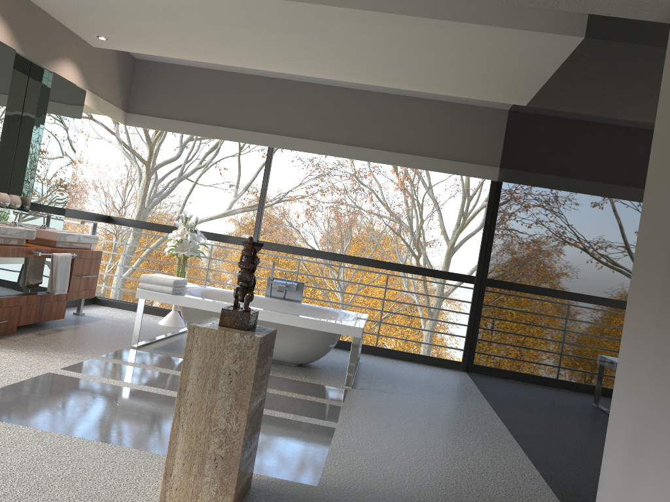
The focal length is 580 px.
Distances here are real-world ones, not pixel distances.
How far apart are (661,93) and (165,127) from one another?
5.60m

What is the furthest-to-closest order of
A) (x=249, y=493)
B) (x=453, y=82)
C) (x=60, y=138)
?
(x=60, y=138), (x=453, y=82), (x=249, y=493)

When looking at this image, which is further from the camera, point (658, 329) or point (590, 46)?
point (590, 46)

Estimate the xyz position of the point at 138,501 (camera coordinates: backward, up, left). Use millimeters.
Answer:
(-2220, -982, 752)

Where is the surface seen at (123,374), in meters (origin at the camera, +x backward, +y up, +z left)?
(-4.01, -0.90, 1.46)

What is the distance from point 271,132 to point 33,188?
2624mm

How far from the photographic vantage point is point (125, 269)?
2001cm

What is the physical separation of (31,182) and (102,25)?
5.20 ft

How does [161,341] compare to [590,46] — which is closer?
[590,46]

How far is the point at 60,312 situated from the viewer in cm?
535

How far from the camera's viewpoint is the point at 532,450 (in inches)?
140

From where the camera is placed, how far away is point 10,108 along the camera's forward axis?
5239mm

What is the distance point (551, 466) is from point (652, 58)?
2156 mm

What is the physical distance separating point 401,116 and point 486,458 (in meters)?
4.21

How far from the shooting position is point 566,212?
3.69m

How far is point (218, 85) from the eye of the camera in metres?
6.87

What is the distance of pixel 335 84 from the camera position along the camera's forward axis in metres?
6.69

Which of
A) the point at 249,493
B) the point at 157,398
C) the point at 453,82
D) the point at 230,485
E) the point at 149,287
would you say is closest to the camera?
the point at 230,485

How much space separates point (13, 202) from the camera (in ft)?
17.2

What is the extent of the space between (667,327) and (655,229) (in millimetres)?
442

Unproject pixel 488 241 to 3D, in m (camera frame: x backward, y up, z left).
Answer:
(-6.47, 0.04, -1.71)

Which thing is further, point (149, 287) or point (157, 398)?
point (149, 287)

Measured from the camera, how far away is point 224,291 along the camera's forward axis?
238 inches
